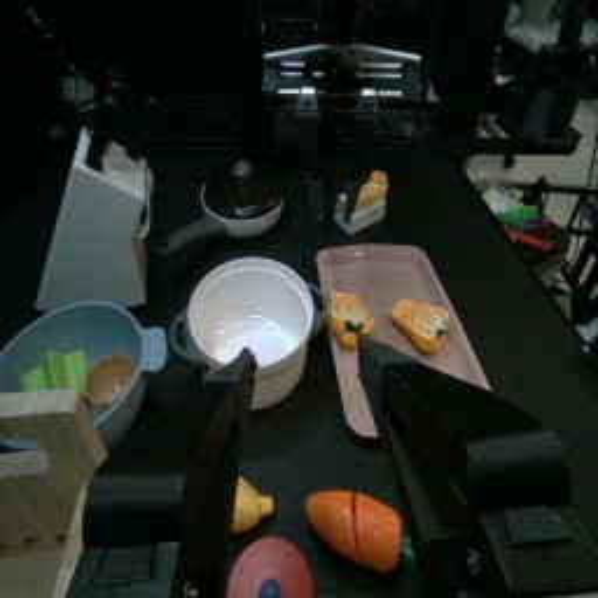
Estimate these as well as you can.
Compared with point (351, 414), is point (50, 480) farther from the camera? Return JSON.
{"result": false}
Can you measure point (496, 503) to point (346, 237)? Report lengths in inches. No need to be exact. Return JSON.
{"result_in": 19}
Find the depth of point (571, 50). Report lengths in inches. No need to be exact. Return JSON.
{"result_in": 33}
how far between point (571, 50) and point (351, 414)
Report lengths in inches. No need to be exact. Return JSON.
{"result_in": 37}
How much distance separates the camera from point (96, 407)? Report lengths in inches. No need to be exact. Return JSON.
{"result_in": 12}
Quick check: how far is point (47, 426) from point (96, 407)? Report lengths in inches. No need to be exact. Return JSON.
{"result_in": 5}
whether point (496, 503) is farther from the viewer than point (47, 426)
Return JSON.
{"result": false}
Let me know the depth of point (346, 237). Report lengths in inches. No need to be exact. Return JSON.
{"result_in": 21}
